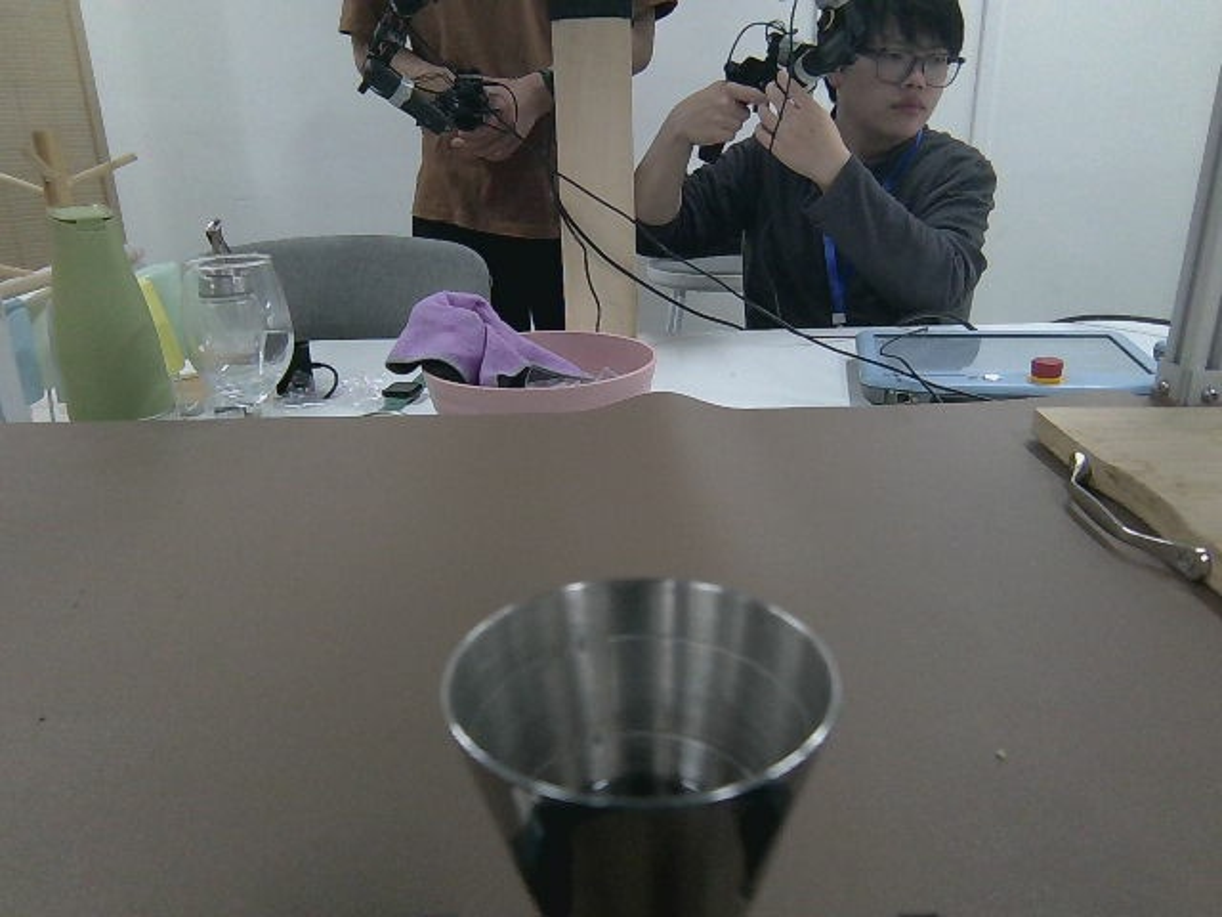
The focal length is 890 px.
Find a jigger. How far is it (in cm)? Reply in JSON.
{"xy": [638, 721], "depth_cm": 12.8}
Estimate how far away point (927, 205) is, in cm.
124.9
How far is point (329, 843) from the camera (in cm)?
23.7
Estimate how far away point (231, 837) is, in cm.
23.9
